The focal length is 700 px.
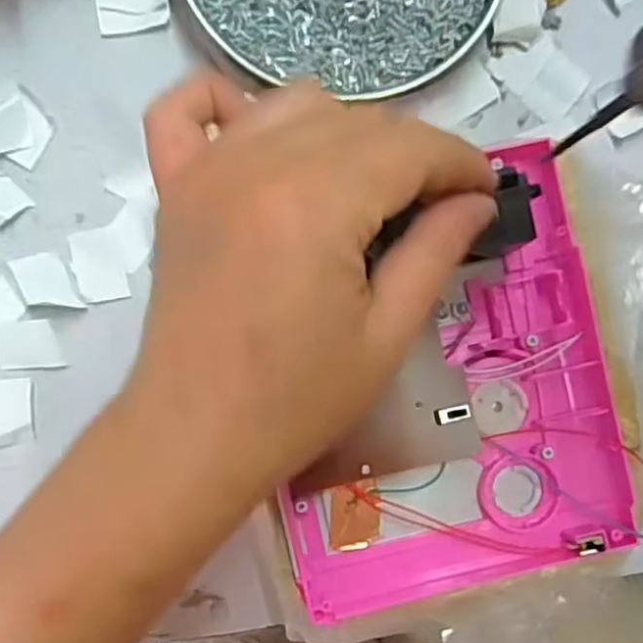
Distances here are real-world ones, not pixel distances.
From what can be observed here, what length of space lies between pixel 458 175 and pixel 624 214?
14.9cm

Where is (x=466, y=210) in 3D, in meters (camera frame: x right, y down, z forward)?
(0.043, -0.031, 0.209)

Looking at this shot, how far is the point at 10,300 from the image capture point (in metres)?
0.301

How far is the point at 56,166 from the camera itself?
30.8 cm

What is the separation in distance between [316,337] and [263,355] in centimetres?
1.4

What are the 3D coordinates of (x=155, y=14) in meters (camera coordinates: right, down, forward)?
(-0.069, -0.126, 0.314)

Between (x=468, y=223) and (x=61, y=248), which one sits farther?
(x=61, y=248)

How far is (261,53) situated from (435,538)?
0.210 metres

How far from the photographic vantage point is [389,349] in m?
0.192

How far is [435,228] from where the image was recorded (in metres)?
0.205

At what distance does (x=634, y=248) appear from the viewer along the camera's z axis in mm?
321

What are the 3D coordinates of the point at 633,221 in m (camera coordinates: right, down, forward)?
(0.139, -0.042, 0.317)

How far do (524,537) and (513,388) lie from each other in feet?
0.196

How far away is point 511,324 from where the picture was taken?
28.4cm

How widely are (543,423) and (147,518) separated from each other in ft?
0.546

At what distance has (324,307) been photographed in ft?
0.560

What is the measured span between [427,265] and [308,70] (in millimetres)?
140

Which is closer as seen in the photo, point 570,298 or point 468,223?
point 468,223

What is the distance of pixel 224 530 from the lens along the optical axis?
0.190 metres

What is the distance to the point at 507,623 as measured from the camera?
273 mm
